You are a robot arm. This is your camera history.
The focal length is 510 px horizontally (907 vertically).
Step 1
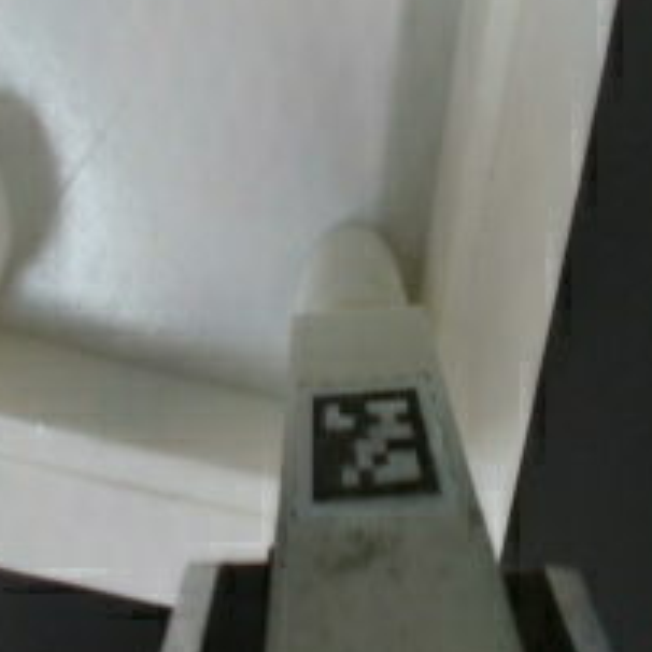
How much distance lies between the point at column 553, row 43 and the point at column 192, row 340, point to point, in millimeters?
108

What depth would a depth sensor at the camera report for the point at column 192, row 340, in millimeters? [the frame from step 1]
156

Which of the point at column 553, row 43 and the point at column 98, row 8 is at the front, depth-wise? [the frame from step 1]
point at column 553, row 43

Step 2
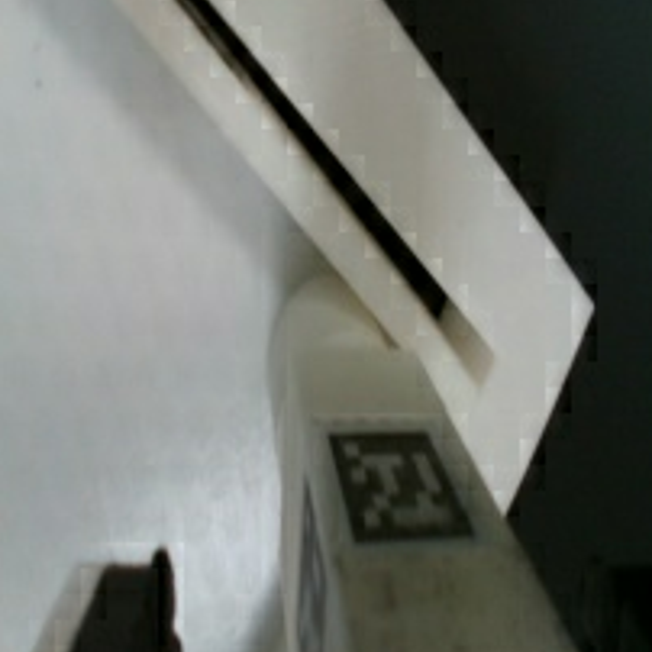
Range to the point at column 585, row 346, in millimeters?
165

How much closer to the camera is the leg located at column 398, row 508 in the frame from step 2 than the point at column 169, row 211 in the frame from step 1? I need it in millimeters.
66

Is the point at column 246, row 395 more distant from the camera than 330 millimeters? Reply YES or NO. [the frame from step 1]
NO

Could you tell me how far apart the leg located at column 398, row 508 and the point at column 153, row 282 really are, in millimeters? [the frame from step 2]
82

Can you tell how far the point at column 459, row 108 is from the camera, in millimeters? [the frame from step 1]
130

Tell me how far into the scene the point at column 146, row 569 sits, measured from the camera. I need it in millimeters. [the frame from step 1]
143

